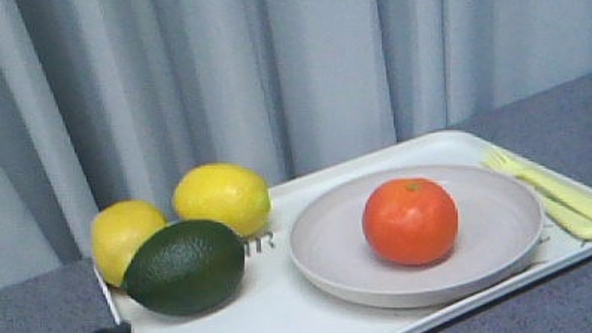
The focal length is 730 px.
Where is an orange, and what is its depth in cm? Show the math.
Location: (409, 218)
Edges: (363, 221), (457, 221)
Apparent size = 457 − 363 = 94 px
Real size ≈ 6.8 cm
Depth = focal length × real size / apparent size = 730 × 6.8 / 94 = 52.8 cm
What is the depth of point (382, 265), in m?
0.557
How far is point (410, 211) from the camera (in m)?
0.520
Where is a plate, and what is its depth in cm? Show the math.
Location: (498, 209)
Edges: (291, 236), (539, 236)
Apparent size = 539 − 291 = 248 px
Real size ≈ 18.8 cm
Depth = focal length × real size / apparent size = 730 × 18.8 / 248 = 55.3 cm
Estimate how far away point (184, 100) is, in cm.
68.1
